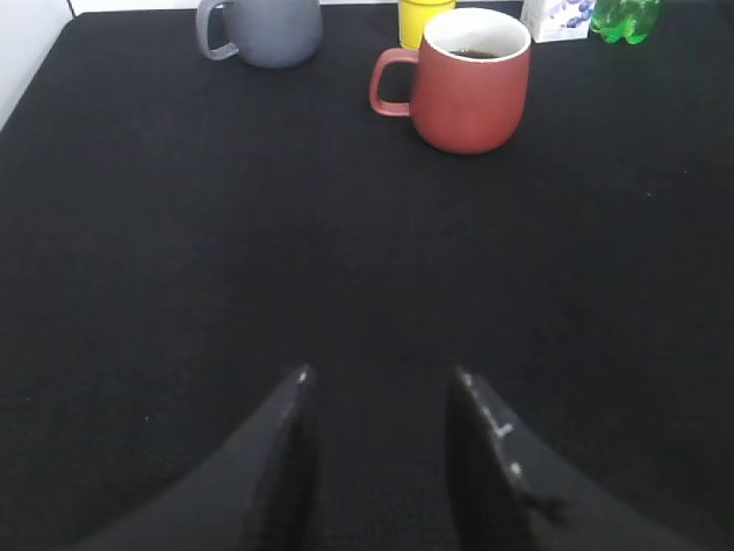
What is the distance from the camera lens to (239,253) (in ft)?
1.236

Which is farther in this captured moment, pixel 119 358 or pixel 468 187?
pixel 468 187

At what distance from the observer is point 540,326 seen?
34.0cm

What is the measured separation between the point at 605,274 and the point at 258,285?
0.221 meters

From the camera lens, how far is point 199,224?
0.394m

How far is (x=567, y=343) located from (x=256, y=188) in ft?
0.783

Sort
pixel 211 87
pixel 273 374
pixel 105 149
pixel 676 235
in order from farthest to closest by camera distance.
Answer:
1. pixel 211 87
2. pixel 105 149
3. pixel 676 235
4. pixel 273 374

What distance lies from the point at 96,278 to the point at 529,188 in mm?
302

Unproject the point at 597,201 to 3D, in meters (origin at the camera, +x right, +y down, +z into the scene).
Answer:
(0.166, -0.053, 0.412)

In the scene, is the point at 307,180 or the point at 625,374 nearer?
the point at 625,374

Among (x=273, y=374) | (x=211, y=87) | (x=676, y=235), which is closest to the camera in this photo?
(x=273, y=374)

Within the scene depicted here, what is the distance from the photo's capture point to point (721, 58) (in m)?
0.550

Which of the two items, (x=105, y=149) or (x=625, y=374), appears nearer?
(x=625, y=374)

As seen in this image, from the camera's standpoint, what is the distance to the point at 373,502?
275 mm

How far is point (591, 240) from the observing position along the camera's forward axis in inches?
15.23

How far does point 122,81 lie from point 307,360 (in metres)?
0.344

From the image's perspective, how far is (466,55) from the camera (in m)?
0.462

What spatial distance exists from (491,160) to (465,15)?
11.5 centimetres

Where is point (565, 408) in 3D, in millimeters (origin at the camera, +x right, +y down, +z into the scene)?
(105, 70, 306)

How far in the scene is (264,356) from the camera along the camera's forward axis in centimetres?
32.6

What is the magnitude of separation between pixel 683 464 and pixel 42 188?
0.441m

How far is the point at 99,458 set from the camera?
0.288 meters

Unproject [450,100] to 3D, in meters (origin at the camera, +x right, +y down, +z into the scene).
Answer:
(0.061, -0.128, 0.414)
